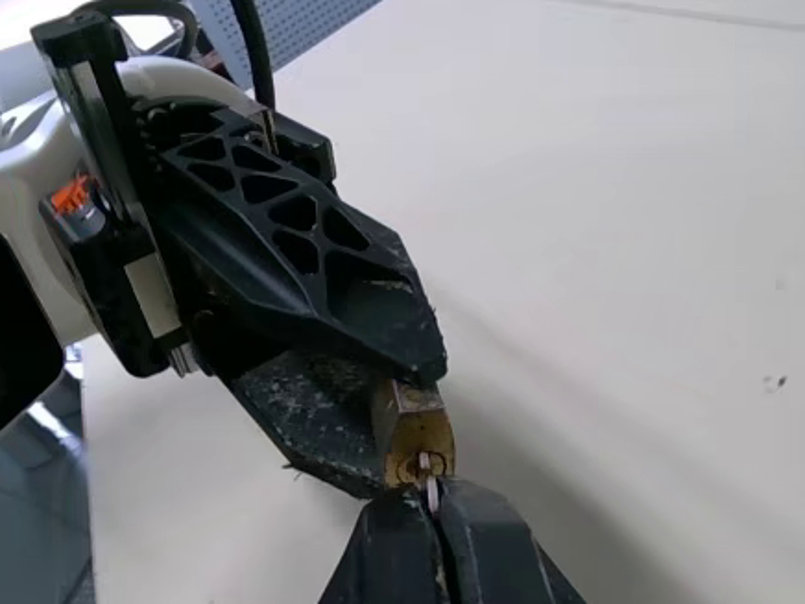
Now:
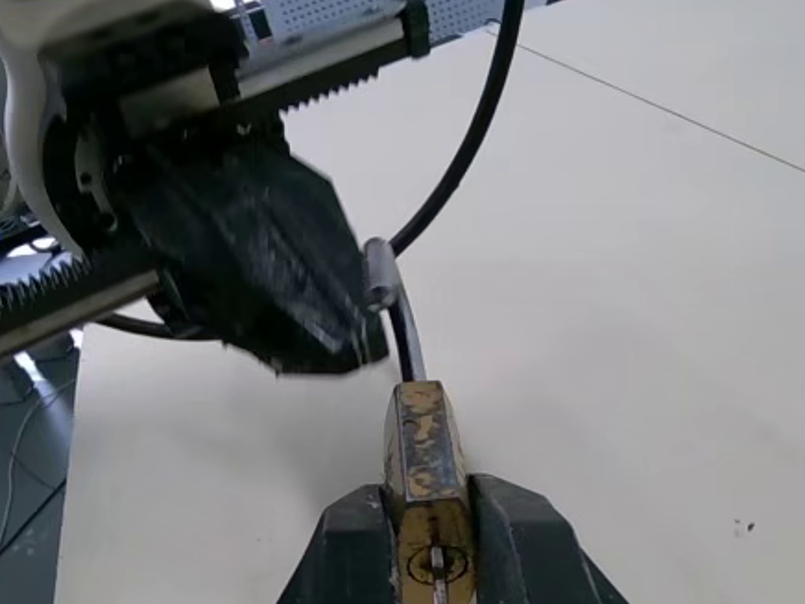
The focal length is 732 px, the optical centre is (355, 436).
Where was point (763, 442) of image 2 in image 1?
[777, 295]
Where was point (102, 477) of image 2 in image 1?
[123, 489]
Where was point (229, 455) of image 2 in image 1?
[242, 438]
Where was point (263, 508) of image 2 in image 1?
[284, 481]
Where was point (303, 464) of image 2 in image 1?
hidden
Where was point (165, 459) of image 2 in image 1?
[180, 457]
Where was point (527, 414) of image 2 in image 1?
[529, 328]
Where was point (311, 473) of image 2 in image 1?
hidden
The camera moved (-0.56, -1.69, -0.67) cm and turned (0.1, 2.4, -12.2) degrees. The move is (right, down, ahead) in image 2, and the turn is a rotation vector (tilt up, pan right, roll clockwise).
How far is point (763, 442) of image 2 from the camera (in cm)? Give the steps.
Match in image 1: (777, 295)
Lens distortion: small
Without the rotation = (777, 295) rotated by (-0.1, -2.4, 12.2) degrees = (757, 387)
Disparity in y = 387 − 442 = -55 px
Pixels from centre = 387 − 436 = -49 px
Depth = (focal length × move down − pixels from centre × move ahead) / disparity = (732 × (-1.69) − (-49) × (-0.67)) / (-55) = (-1237.08 − 32.83) / (-55) = -1269.91 / (-55) = 23.1 cm
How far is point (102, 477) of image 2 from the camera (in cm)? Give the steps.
Match in image 1: (123, 489)
Lens distortion: small
Without the rotation = (123, 489) rotated by (-0.1, -2.4, 12.2) degrees = (83, 437)
Disparity in y = 437 − 477 = -40 px
Pixels from centre = 437 − 436 = 1 px
Depth = (focal length × move down − pixels from centre × move ahead) / disparity = (732 × (-1.69) − 1 × (-0.67)) / (-40) = (-1237.08 − (-0.67)) / (-40) = -1236.41 / (-40) = 30.9 cm
